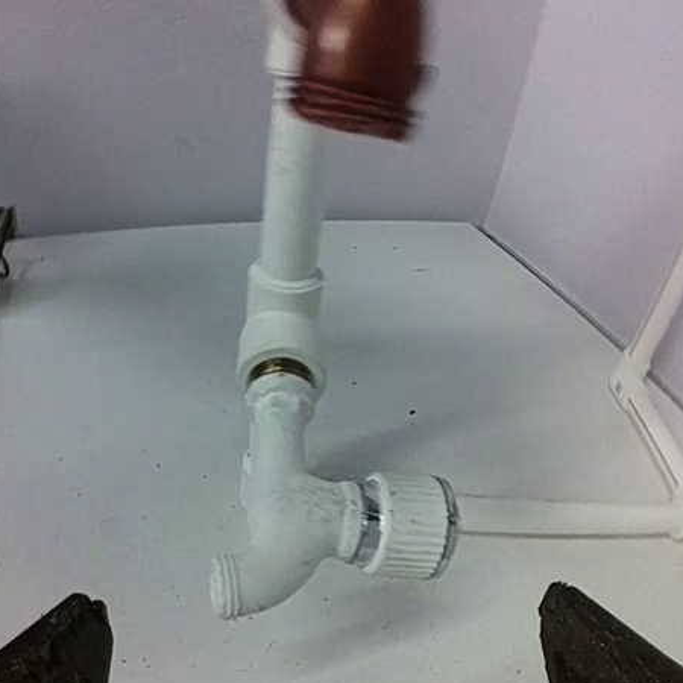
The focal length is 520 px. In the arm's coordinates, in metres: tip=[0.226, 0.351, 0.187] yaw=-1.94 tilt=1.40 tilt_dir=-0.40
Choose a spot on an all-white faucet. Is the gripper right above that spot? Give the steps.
All-white faucet: at (302, 522)
Going straight down, the gripper lands: below the picture
Gap right in the picture ≈ -0.003 m
Gap up in the picture ≈ 0.054 m
Picture right, in the arm's axes = (cos(yaw), sin(yaw)) = (cos(-1.94), sin(-1.94)) = (-0.361, -0.933)
Picture up, in the arm's axes = (-sin(yaw), cos(yaw)) = (0.933, -0.361)
Move = gap right × picture right + gap up × picture up = -0.003 × (-0.361, -0.933) + 0.054 × (0.933, -0.361) = (0.051, -0.017) m
New position = tip + move = (0.226, 0.351) + (0.051, -0.017) = (0.277, 0.334) m
Length of the move = √(0.051² + (-0.017)²) = 0.054 m
Lined up (within 0.02 m)? 0.054 ≥ 0.02, so no
